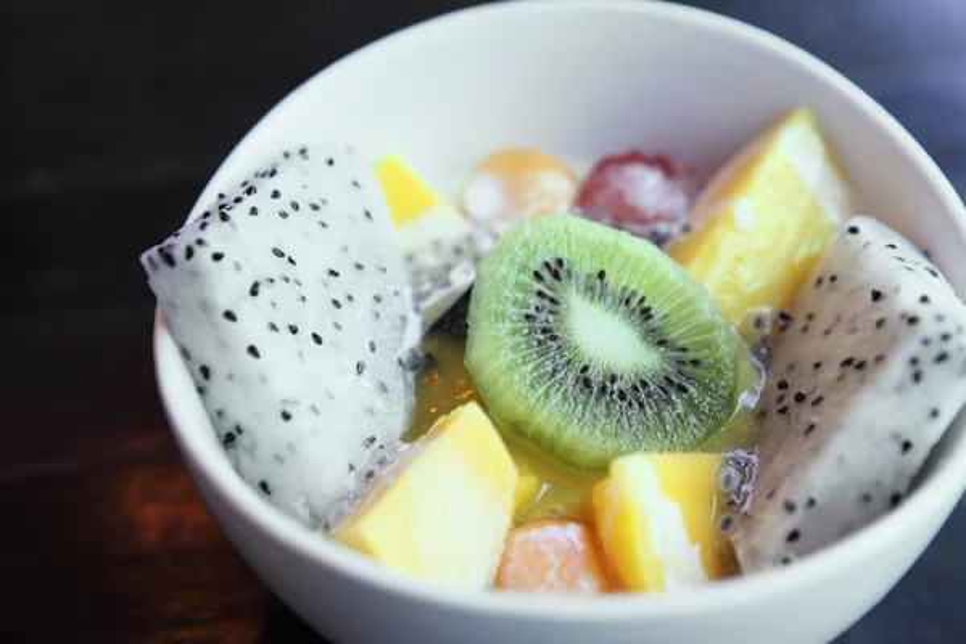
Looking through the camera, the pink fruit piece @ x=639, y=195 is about thirty-two centimetres away.
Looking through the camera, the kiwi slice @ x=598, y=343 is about twenty-nine centimetres away.
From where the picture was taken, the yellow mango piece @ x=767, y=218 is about thirty centimetres away.
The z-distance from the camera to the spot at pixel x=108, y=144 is thirty-eight centimetres.
